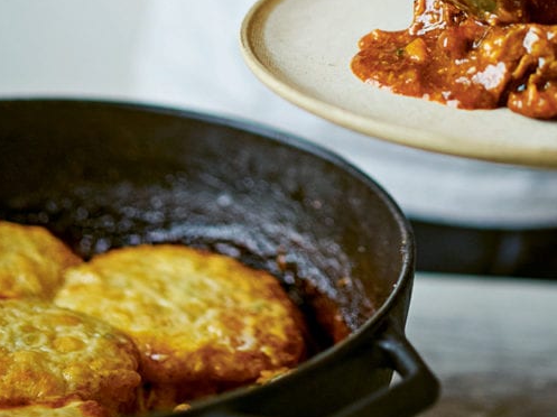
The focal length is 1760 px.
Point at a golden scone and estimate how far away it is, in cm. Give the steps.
Position in the image: (192, 315)
Edge pixels: (66, 275), (304, 353)
Size in the image = √((304 − 66)² + (353 − 275)²) = 250 px
Real size ≈ 9.2 cm
Depth = focal length × real size / size in the image = 1760 × 9.2 / 250 = 64.8 cm
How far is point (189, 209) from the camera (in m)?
0.719
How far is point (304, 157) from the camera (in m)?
0.679
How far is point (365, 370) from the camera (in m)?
0.552
